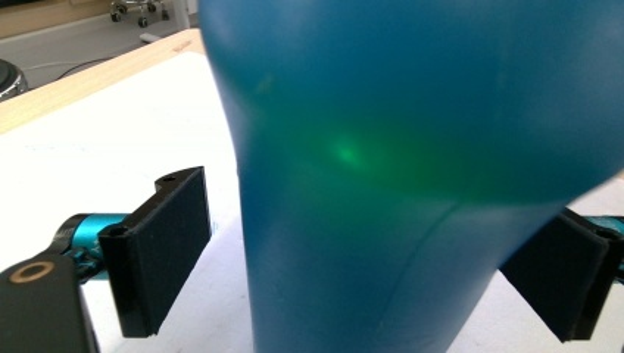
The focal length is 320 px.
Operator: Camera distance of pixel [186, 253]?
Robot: 3.9 inches
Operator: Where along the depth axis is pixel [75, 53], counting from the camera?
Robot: 67.1 inches
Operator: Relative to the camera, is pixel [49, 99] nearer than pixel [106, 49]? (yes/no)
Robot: Yes
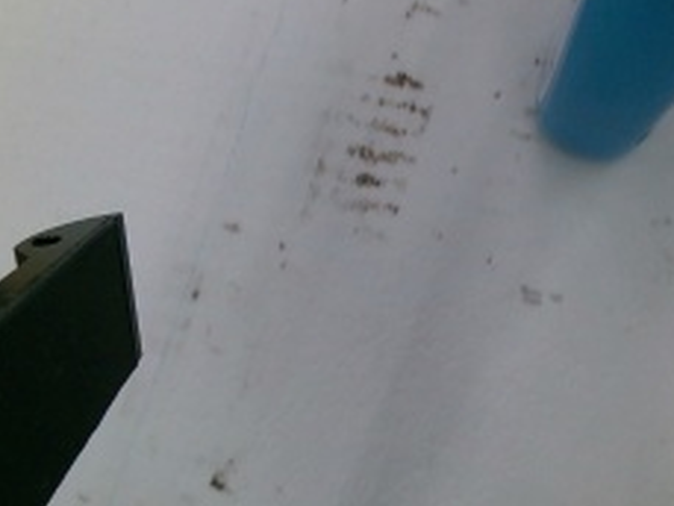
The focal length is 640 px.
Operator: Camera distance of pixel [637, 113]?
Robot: 7.5 inches
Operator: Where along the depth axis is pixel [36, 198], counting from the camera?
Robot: 11.4 inches
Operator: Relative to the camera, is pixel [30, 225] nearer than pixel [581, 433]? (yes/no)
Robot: No
